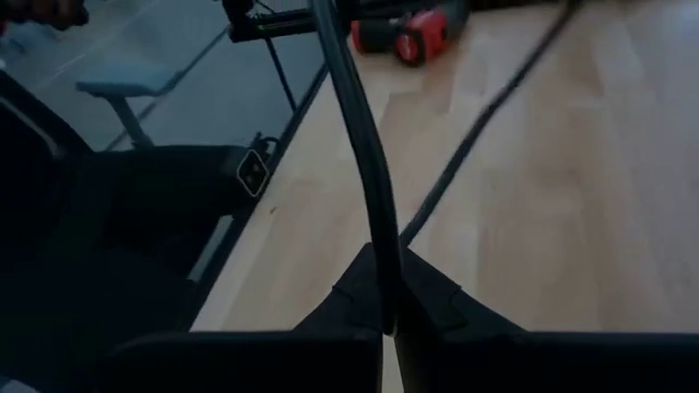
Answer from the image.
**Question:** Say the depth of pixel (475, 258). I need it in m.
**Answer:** Approx. 0.306 meters.

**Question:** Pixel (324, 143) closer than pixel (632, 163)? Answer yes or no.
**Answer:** No.

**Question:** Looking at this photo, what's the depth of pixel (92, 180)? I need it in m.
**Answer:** Approx. 0.707 meters.

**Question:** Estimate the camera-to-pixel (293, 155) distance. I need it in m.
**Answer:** Approx. 0.456 meters.

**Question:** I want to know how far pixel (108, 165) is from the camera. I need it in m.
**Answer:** Approx. 0.730 meters.

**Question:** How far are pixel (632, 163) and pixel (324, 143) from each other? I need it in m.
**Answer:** Approx. 0.326 meters.

